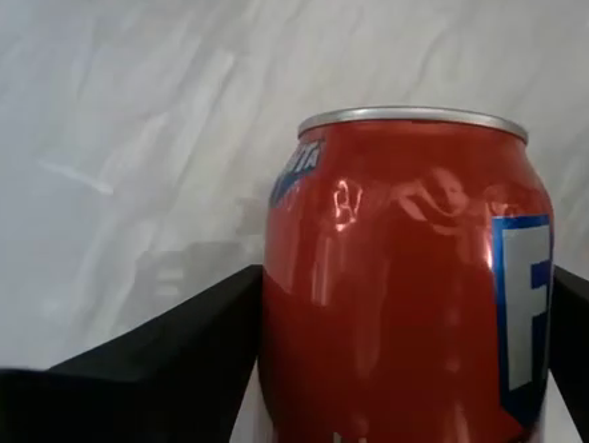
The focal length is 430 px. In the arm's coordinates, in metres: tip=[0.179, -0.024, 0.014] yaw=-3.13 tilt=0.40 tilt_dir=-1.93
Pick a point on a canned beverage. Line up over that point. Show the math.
Canned beverage: pixel (405, 324)
Spot straight below the gripper: (391, 282)
Offset right in the image: about -0.006 m (measured in the arm's xy plane; from this camera angle, the point appears right of the landing spot)
Offset up in the image: about -0.002 m
Image right, in the arm's axes = (cos(yaw), sin(yaw)) = (cos(-3.13), sin(-3.13)) = (-1.000, -0.012)
Image up, in the arm's axes = (-sin(yaw), cos(yaw)) = (0.012, -1.000)
Move = offset right * image right + offset up * image up = -0.006 * (-1.000, -0.012) + (-0.002) * (0.012, -1.000) = (0.006, 0.002) m
Target = tip + move = (0.179, -0.024) + (0.006, 0.002) = (0.185, -0.022) m
Distance to move = sqrt(0.006^2 + 0.002^2) = 0.006 m
Already lined up (within 0.02 m)? 0.006 < 0.02, so yes
